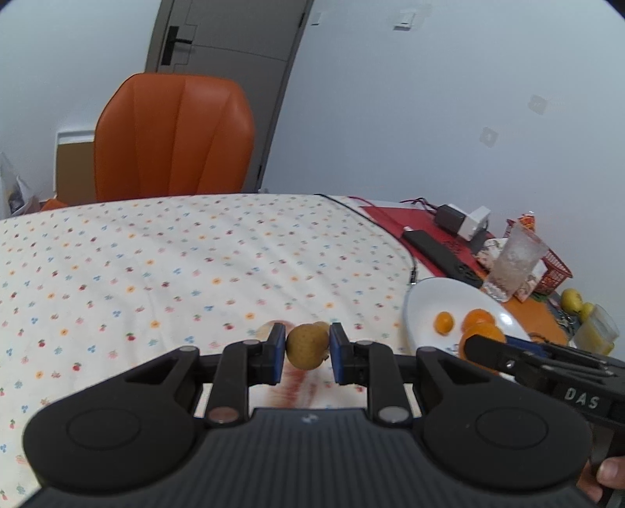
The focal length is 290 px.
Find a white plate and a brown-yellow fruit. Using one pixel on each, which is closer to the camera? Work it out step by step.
White plate: at (434, 295), depth ≈ 32.7 cm
Brown-yellow fruit: at (307, 341), depth ≈ 13.6 cm
Depths: 13.6 < 32.7
Closer to the camera: brown-yellow fruit
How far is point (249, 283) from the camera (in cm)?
28.9
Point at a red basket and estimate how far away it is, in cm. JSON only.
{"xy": [558, 270], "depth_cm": 45.7}
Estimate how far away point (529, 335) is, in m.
0.37
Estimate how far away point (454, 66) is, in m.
0.74
